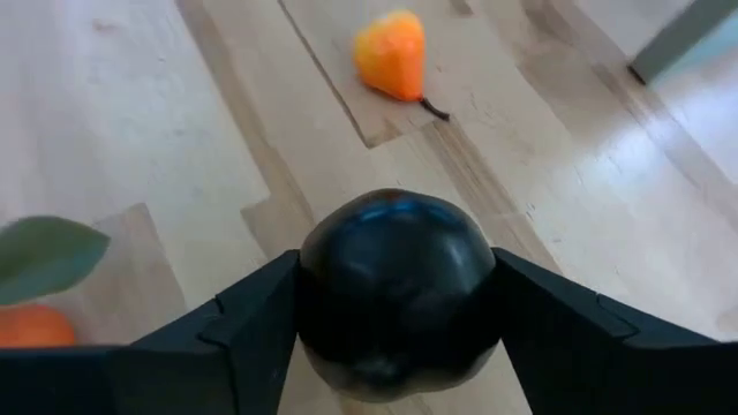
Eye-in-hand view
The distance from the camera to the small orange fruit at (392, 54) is 0.148 metres.
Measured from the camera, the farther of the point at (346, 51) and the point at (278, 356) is the point at (346, 51).
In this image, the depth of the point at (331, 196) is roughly 0.150 metres.
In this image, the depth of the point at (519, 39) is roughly 0.188 metres.
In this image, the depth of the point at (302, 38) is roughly 0.175 metres.
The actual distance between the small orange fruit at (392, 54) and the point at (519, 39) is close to 0.081 metres.
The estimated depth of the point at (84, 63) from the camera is 0.160 metres.
